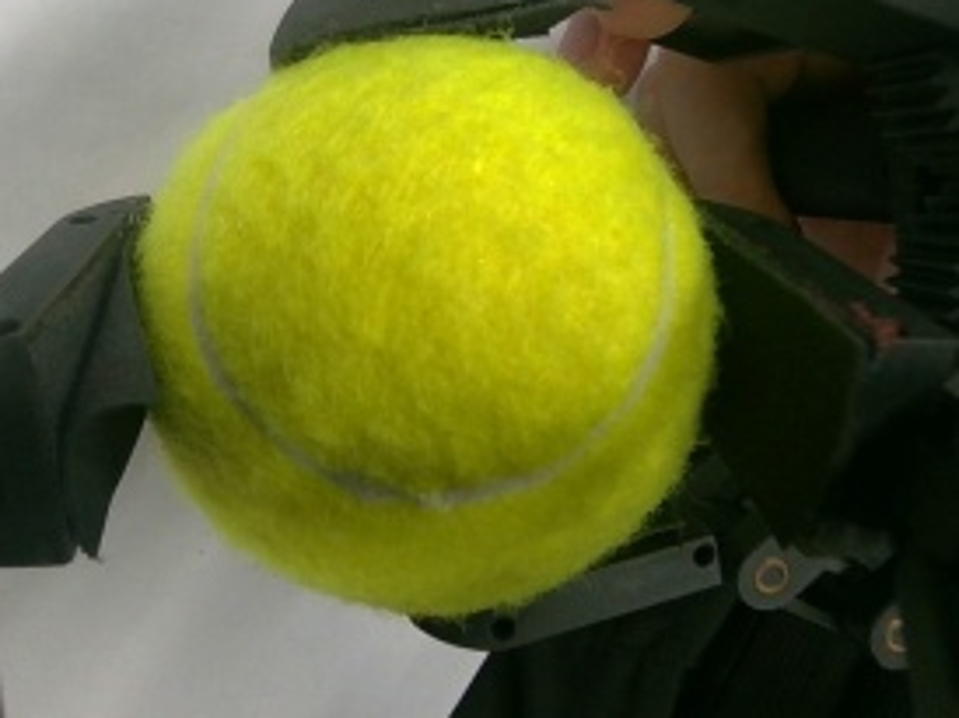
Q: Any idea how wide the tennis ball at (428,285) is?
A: about 2.5 inches
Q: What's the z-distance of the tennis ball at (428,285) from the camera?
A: about 2.8 inches
